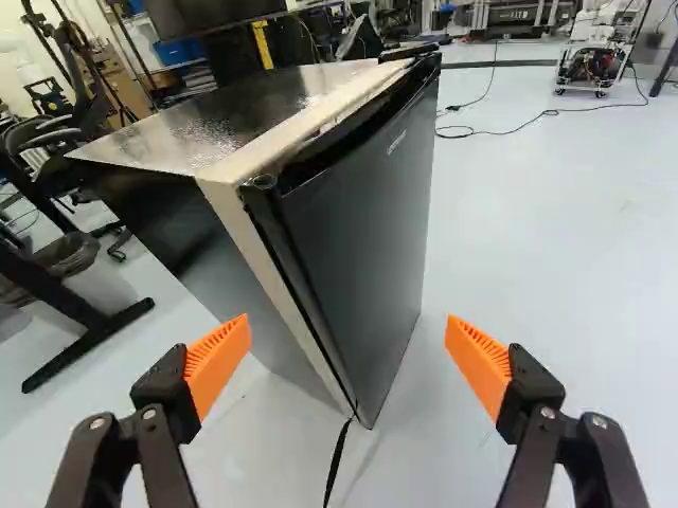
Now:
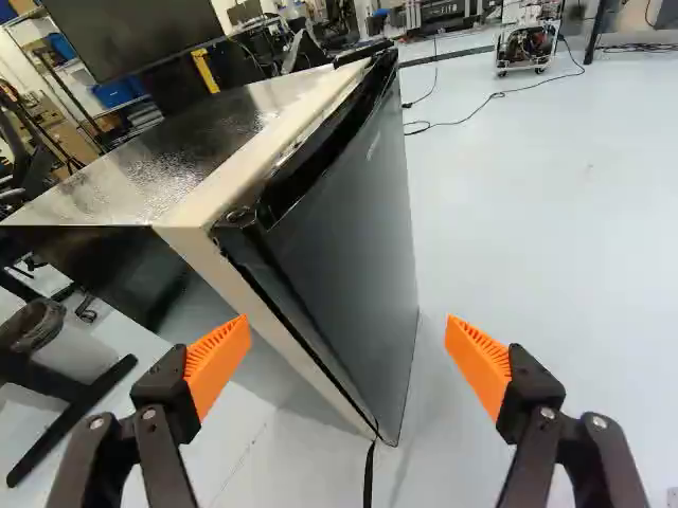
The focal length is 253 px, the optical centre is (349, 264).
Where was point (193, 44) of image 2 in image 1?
[256, 15]
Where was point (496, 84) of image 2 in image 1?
[551, 100]
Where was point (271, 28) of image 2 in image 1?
[334, 8]
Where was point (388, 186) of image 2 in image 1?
[407, 183]
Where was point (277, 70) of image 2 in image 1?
[331, 52]
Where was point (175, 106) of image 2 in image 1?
[229, 75]
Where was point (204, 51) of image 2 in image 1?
[265, 23]
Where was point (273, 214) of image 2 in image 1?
[291, 184]
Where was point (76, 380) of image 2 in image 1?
[99, 310]
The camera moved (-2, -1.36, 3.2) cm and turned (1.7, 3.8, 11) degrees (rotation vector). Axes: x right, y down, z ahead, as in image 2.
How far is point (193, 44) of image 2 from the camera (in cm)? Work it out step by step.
In image 1: (256, 15)
Lens distortion: small
Without the rotation = (256, 15) rotated by (-1.7, -3.8, -11) degrees = (193, 45)
Disparity in y = 45 - 44 = 1 px, too small to triangulate
Depth ≈ 289.8 cm
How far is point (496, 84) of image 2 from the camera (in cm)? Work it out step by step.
In image 1: (551, 100)
Lens distortion: small
Without the rotation = (551, 100) rotated by (-1.7, -3.8, -11) degrees = (490, 86)
Disparity in x = 490 - 496 = -6 px, too small to triangulate
Depth ≈ 237.5 cm
